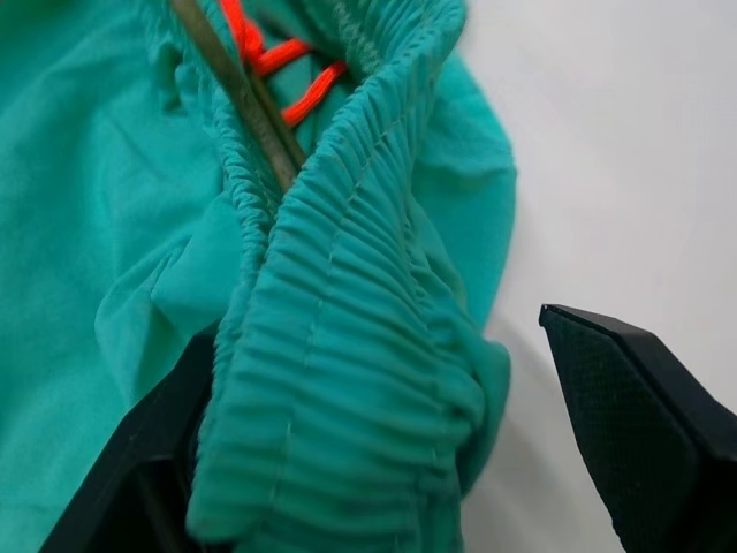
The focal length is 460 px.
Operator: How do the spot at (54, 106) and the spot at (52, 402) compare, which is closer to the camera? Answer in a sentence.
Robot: Looking at the spot at (54, 106) and the spot at (52, 402), what sits nearer the lens is the spot at (52, 402).
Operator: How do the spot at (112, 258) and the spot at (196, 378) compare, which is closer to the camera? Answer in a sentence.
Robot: Looking at the spot at (112, 258) and the spot at (196, 378), what sits nearer the lens is the spot at (196, 378).
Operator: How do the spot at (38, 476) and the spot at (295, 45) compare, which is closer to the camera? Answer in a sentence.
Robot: Looking at the spot at (38, 476) and the spot at (295, 45), what sits nearer the lens is the spot at (38, 476).
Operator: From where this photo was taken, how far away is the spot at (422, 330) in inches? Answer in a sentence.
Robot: The spot at (422, 330) appears at a camera distance of 2.8 inches.
